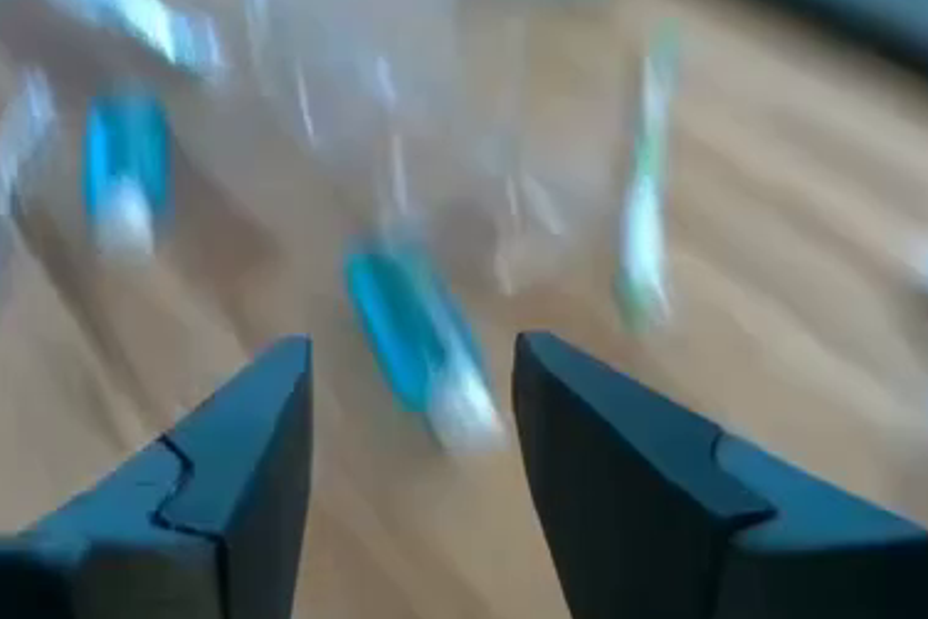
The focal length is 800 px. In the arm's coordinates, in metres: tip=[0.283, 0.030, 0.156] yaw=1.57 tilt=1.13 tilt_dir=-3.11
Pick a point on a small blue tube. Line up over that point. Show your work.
Small blue tube: at (410, 346)
Going straight down, the gripper lands: below the image
Offset right in the image ≈ 0.001 m
Offset up in the image ≈ 0.108 m
Image right, in the arm's axes = (cos(yaw), sin(yaw)) = (cos(1.57), sin(1.57)) = (0.001, 1.000)
Image up, in the arm's axes = (-sin(yaw), cos(yaw)) = (-1.000, 0.001)
Move = offset right × image right + offset up × image up = 0.001 × (0.001, 1.000) + 0.108 × (-1.000, 0.001) = (-0.108, 0.001) m
New position = tip + move = (0.283, 0.030) + (-0.108, 0.001) = (0.175, 0.031) m
Distance to move = √((-0.108)² + 0.001²) = 0.108 m
Lined up before the move (within 0.02 m)? 0.108 ≥ 0.02, so no
